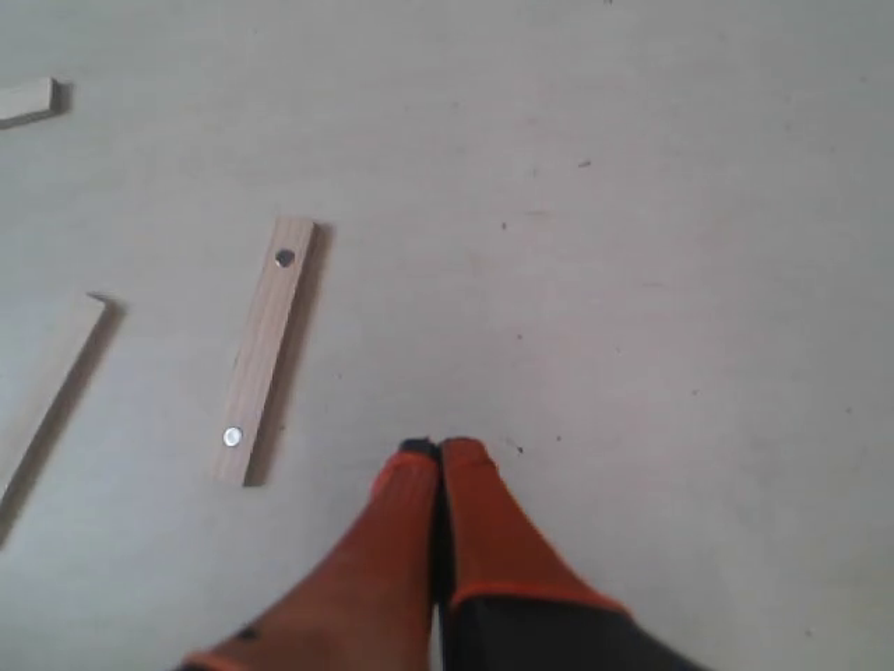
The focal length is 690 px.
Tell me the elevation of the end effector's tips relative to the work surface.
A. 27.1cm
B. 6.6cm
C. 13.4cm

C. 13.4cm

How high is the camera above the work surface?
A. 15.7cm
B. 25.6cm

B. 25.6cm

